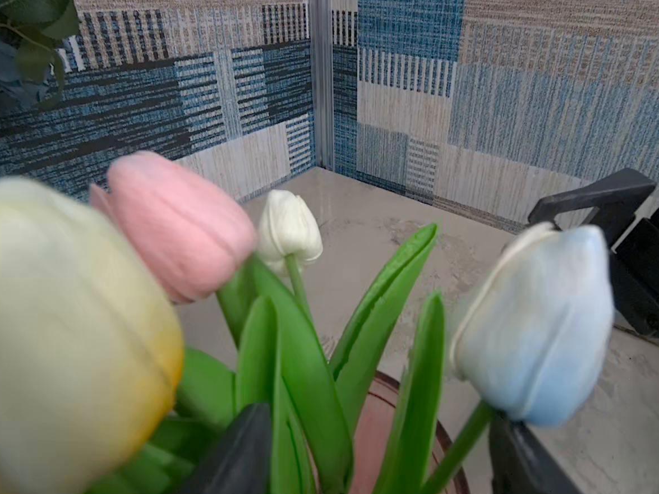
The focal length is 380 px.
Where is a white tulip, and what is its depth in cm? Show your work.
Position in the image: (290, 234)
Opposite edges: (267, 195), (298, 264)
Size in the image = sqrt((298 - 267)**2 + (264 - 195)**2) = 76 px
True size ~ 3.7 cm
Depth = focal length * true size / size in the image = 380 * 3.7 / 76 = 18.5 cm
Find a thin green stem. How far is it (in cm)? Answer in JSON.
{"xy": [480, 419], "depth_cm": 10.6}
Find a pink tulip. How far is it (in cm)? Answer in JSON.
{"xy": [189, 229], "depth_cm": 10.4}
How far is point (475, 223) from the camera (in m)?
0.69
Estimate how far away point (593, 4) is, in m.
0.53
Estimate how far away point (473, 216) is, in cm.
76.1
